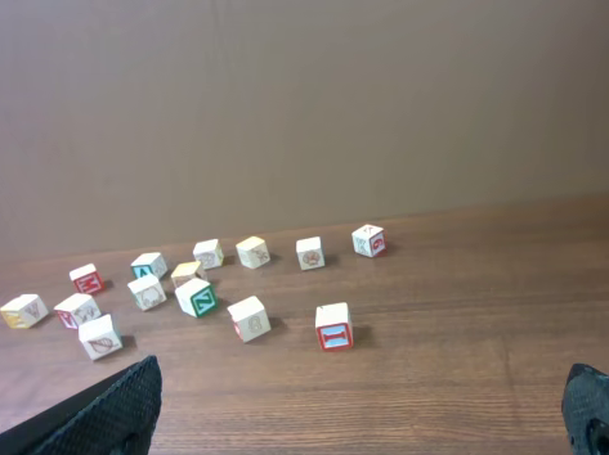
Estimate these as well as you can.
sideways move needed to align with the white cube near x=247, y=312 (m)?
About 0.115 m left, I think.
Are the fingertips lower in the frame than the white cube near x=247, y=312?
Yes.
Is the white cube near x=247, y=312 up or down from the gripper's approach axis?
The gripper should go down.
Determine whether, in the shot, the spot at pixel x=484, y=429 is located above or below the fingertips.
In the shot, the spot at pixel x=484, y=429 is below the fingertips.
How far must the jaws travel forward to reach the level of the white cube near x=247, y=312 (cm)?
About 26.7 cm.
